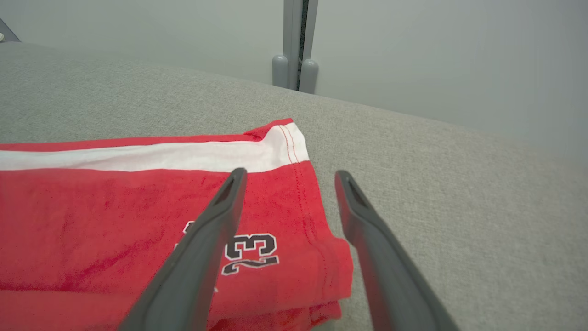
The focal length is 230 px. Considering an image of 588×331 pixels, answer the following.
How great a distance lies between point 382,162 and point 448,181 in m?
0.059

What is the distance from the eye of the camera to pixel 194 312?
0.055 m

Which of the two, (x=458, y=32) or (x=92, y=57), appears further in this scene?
(x=458, y=32)

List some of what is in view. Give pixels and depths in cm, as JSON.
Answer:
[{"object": "shorts", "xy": [114, 220], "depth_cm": 13.5}]

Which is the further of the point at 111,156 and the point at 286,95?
the point at 286,95

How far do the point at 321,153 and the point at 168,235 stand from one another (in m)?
0.136

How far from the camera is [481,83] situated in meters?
0.439

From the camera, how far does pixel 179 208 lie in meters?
0.151

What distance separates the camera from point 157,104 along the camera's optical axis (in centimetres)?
23.4

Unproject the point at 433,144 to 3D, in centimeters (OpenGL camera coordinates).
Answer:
(14.5, 1.9, -23.0)

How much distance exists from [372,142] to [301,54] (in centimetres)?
37.8

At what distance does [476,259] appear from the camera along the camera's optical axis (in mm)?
159

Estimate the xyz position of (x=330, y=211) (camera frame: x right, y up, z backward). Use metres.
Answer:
(0.028, -0.038, -0.171)

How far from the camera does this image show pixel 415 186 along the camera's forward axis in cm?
19.2

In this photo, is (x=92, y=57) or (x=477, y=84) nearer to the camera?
(x=92, y=57)

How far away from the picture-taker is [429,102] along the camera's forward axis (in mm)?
505

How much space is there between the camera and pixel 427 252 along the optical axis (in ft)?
0.523

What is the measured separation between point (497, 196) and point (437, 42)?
34.1 cm
